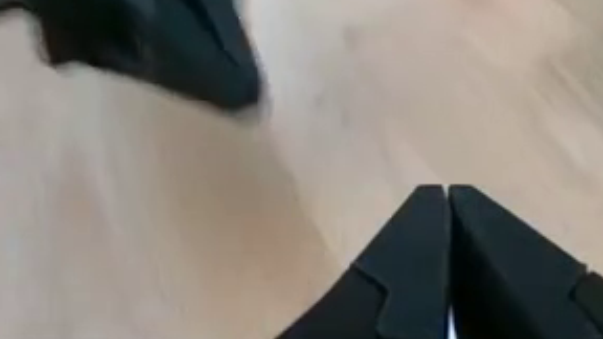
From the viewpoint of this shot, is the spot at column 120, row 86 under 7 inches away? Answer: No
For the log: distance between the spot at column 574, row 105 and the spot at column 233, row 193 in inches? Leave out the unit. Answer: 5.4
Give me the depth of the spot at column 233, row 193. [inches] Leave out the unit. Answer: 10.7
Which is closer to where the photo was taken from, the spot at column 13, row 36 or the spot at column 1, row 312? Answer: spot at column 1, row 312
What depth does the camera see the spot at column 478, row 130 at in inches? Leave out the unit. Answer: 10.1
